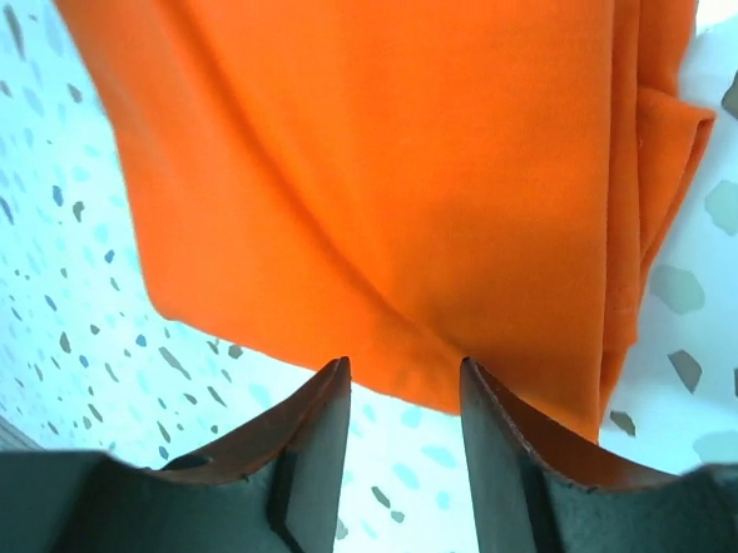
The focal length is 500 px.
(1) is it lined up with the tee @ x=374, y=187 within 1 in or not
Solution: no
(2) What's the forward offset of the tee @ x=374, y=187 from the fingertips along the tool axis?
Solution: roughly 4.1 cm
